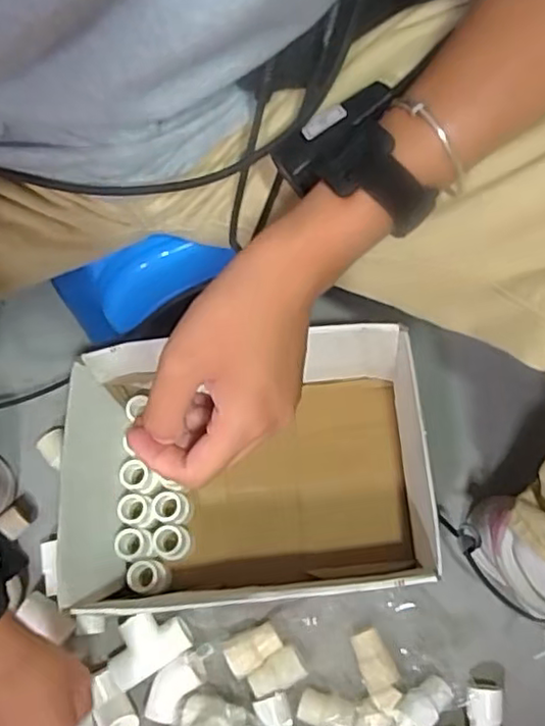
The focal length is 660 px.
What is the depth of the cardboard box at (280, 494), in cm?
60.4
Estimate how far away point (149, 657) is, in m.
0.592
